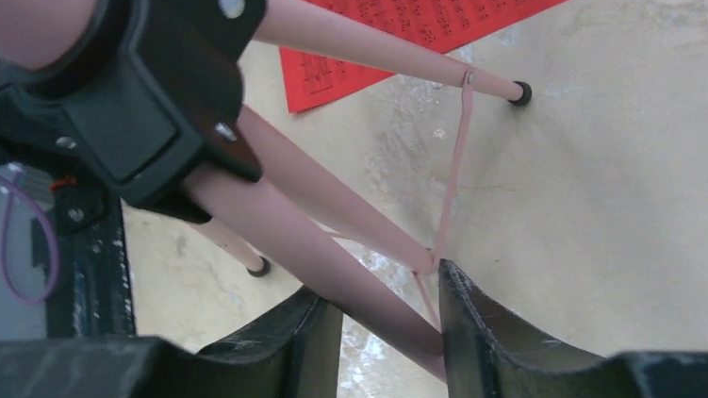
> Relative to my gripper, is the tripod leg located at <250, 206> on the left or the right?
For the tripod leg located at <250, 206>, it's left.
